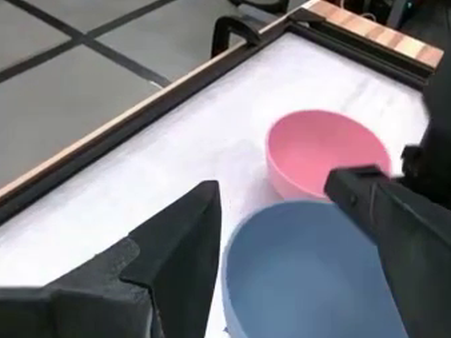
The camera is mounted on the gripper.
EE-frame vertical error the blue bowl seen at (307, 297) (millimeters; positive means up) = -171
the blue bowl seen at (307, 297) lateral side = right
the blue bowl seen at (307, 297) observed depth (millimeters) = 318
